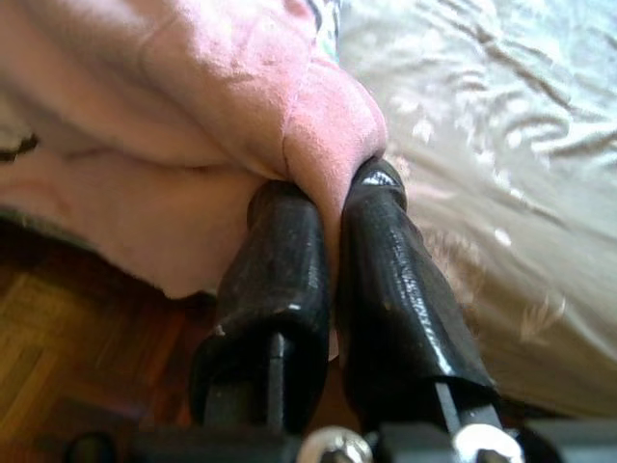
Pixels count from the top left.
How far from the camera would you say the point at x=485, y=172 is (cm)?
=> 44 cm
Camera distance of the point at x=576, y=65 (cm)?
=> 59 cm
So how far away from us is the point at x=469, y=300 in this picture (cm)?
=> 41 cm
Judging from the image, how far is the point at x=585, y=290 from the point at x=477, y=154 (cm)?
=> 20 cm
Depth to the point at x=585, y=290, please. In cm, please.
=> 44 cm
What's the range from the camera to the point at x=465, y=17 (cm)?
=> 52 cm
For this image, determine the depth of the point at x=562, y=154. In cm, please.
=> 50 cm
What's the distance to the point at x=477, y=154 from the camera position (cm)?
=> 44 cm
